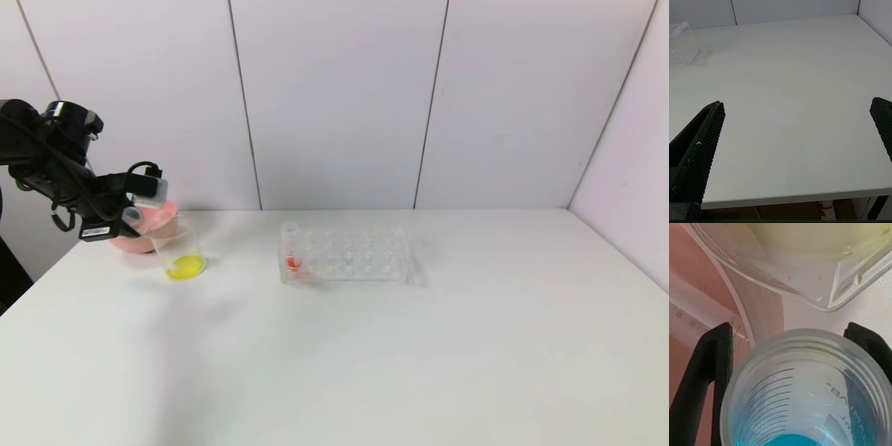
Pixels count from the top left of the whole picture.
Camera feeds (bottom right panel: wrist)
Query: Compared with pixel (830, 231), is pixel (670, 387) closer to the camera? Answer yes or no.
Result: no
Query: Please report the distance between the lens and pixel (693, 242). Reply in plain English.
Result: In this image, the depth of pixel (693, 242) is roughly 259 millimeters.
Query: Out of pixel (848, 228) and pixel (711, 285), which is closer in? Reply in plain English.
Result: Comparing pixel (848, 228) with pixel (711, 285), the nearer to the camera is pixel (848, 228).
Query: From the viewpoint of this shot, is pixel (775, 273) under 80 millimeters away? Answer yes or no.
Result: no
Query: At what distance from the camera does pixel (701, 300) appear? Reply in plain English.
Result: The distance from the camera to pixel (701, 300) is 241 millimeters.
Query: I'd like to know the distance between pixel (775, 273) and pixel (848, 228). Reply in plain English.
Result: The real-world distance between pixel (775, 273) and pixel (848, 228) is approximately 101 millimeters.
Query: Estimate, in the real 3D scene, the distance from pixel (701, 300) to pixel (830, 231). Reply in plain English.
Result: Going straight from pixel (701, 300) to pixel (830, 231) covers 73 millimeters.
